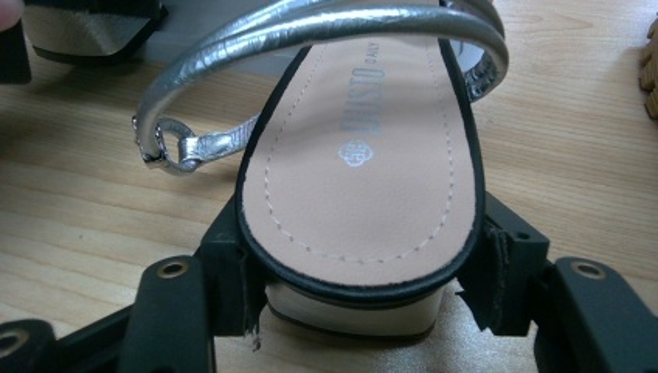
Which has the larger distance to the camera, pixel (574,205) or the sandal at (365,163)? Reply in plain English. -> Ranking pixel (574,205) and the sandal at (365,163) by depth, the farther comes out as pixel (574,205).
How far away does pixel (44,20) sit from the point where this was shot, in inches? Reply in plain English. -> In this image, the depth of pixel (44,20) is roughly 6 in.
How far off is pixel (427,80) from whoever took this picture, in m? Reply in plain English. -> Along the camera's viewing axis, pixel (427,80) is 0.09 m out.
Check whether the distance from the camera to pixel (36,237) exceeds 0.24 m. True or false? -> False
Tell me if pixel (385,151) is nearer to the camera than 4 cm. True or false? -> False
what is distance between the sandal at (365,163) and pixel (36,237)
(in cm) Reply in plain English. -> The real-world distance between the sandal at (365,163) and pixel (36,237) is approximately 13 cm.
